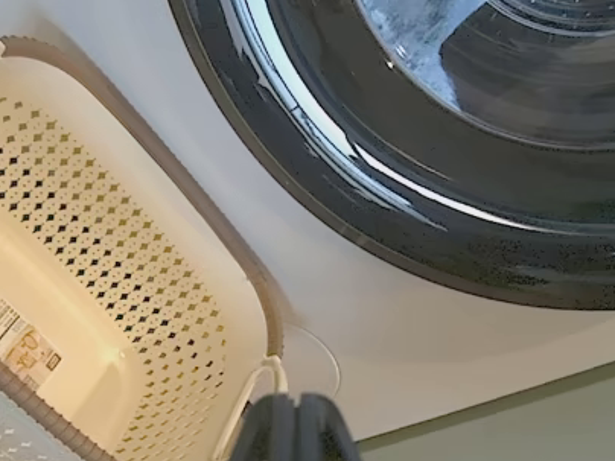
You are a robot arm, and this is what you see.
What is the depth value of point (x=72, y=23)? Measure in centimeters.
51.5cm
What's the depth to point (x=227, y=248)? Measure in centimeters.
56.4cm
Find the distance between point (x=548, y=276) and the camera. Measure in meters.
0.462m
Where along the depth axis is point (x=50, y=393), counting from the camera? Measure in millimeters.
543mm
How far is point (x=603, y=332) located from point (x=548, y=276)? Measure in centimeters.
9.1cm
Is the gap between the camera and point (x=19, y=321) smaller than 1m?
yes
